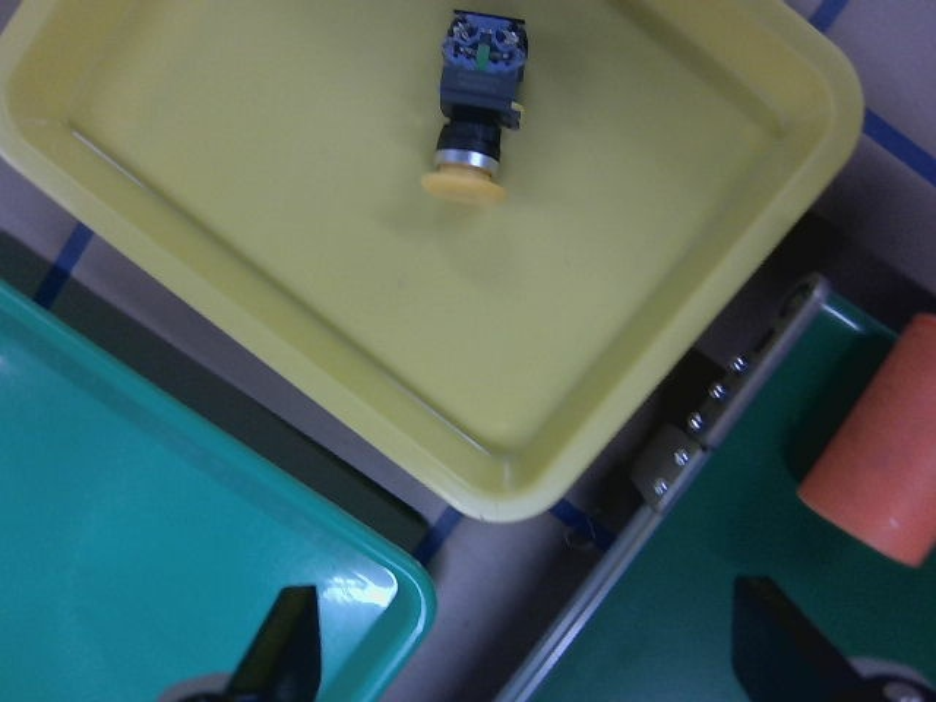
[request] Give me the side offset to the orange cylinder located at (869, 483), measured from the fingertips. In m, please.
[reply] Right: 0.134 meters.
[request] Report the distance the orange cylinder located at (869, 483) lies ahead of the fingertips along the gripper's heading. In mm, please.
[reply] 89 millimeters.
